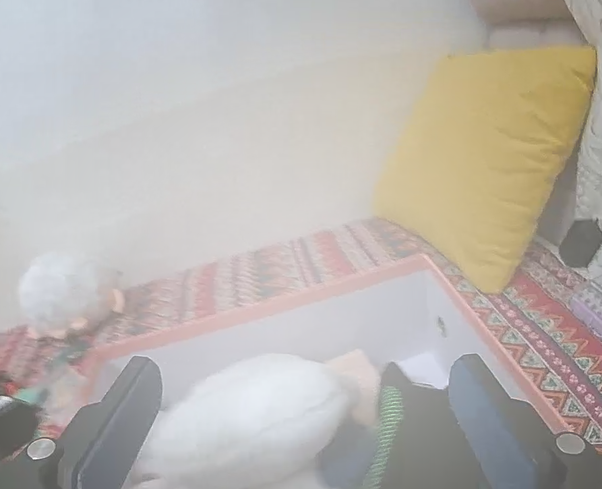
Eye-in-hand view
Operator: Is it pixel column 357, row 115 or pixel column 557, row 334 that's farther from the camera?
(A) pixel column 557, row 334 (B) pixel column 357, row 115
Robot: B
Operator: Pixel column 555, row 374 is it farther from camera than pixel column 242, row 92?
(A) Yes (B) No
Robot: B
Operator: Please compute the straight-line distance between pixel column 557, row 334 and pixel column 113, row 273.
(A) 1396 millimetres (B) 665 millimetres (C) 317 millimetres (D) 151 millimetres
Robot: B
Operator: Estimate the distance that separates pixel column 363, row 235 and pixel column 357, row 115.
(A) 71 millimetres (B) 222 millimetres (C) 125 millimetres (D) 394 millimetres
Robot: B
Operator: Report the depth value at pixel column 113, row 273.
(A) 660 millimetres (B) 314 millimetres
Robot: A
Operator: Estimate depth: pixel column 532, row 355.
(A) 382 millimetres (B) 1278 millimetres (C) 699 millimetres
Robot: A
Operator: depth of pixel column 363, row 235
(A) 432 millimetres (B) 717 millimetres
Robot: B
